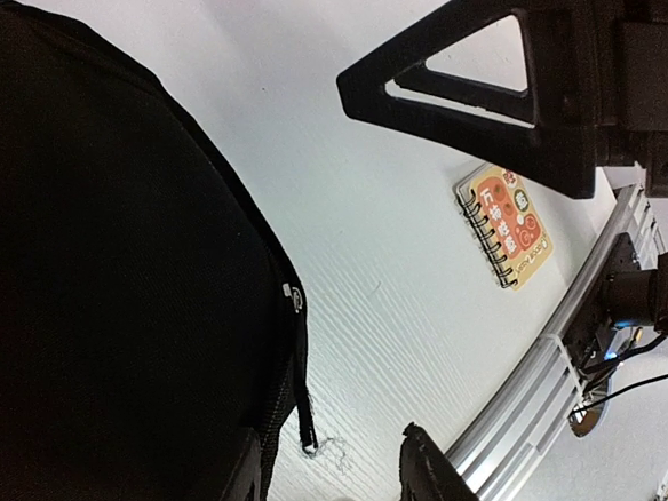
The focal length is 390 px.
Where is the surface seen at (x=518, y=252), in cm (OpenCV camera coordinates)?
(16.5, 0.2, 32.3)

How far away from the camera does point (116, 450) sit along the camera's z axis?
15.4 centimetres

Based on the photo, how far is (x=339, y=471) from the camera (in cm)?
24.6

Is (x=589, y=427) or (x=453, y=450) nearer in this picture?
(x=453, y=450)

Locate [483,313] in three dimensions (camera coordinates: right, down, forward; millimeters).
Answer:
(126, 54, 310)

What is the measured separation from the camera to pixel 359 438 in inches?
10.03

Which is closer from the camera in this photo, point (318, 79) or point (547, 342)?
point (318, 79)

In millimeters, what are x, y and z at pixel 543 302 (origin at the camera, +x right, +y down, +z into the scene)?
(207, 52, 344)

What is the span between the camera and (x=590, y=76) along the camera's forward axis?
2.89 inches

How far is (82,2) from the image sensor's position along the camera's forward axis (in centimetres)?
21.2

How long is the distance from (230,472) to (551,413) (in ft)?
1.19

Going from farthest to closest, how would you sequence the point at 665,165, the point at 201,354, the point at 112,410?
1. the point at 201,354
2. the point at 112,410
3. the point at 665,165

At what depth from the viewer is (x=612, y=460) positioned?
0.37m

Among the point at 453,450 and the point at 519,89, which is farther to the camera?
the point at 519,89

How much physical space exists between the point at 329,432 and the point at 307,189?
0.17 m

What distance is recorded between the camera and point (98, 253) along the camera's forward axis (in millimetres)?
165

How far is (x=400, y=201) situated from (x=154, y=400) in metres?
0.22

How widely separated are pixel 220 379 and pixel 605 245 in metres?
0.44

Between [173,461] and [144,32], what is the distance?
0.28 m

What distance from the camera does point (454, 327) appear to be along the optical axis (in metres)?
0.30

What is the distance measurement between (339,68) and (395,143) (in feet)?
0.25

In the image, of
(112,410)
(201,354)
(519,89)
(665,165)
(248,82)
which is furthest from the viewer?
(519,89)

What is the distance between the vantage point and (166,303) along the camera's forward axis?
18.3cm
